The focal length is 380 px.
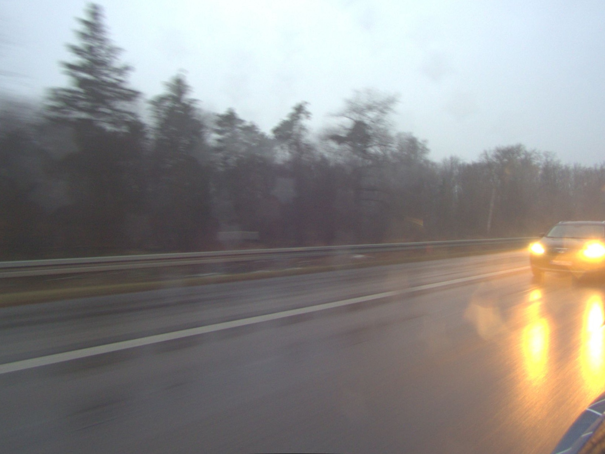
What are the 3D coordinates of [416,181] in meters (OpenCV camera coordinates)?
(16.24, -6.22, 53.45)

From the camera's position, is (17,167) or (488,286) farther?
(17,167)

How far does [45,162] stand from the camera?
73.1 feet

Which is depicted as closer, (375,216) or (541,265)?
(541,265)

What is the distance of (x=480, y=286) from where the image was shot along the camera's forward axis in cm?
932

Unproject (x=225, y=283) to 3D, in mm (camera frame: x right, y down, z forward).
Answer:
(-1978, 1393, 9687)

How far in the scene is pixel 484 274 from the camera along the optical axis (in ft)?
38.4

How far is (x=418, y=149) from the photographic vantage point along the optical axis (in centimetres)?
7067

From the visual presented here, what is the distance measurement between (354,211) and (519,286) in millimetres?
31512

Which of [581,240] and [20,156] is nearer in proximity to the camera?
[581,240]

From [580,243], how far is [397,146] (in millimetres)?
32005

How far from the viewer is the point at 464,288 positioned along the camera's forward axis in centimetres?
890

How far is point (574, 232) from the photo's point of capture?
10.6m

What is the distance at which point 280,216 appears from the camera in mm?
40169

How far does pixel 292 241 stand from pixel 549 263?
110ft

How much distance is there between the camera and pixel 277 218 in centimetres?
4042

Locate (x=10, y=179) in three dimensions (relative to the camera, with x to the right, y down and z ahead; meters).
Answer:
(-17.12, -2.69, 21.68)

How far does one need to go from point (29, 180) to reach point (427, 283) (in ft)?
81.8

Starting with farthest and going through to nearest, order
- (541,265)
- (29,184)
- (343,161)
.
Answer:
(343,161), (29,184), (541,265)

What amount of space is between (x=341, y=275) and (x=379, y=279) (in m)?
1.14

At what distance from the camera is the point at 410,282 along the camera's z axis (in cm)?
946

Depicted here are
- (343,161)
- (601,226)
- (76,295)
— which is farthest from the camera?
(343,161)

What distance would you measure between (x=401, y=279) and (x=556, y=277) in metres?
4.49
